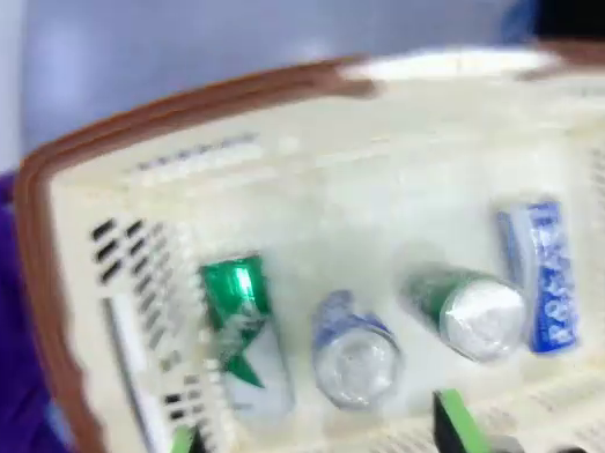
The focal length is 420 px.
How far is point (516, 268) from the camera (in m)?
0.317
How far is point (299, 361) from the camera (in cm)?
36.2
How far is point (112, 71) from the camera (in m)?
1.218
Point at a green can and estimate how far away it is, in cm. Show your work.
Location: (257, 384)
Endpoints: (215, 347), (276, 333)
Apparent size = √((276 − 215)² + (347 − 333)²) = 63 px
Actual size ≈ 5.3 cm
Depth = focal length × actual size ÷ apparent size = 420 × 5.3 ÷ 63 = 35.3 cm
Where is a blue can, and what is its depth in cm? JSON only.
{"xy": [532, 228], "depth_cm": 29.1}
